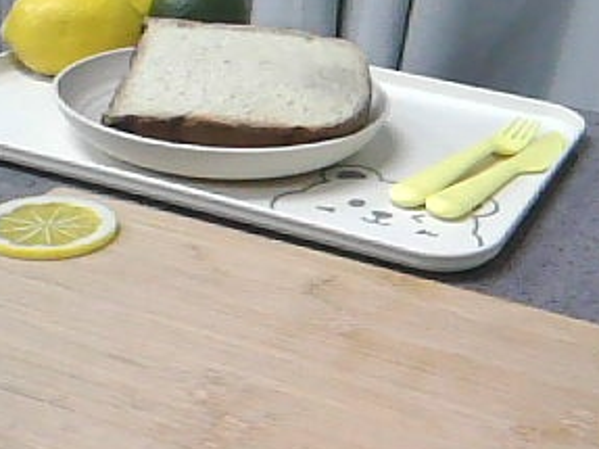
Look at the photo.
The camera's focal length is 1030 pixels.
The distance from the camera to the spot at column 526, row 174 is 59.8cm.
The estimated distance from the spot at column 526, row 174 to the spot at column 280, row 65 is 15.6cm.
The z-distance from the camera to the spot at column 289, row 214 is 50.6cm.
Between the spot at column 439, row 416 and the spot at column 280, row 65, the more distant from the lens is the spot at column 280, row 65.
For the spot at column 21, row 1 versus the spot at column 120, row 439, the deeper object is the spot at column 21, row 1.
As far as I can tell, the spot at column 360, row 214 is 53.9cm from the camera.
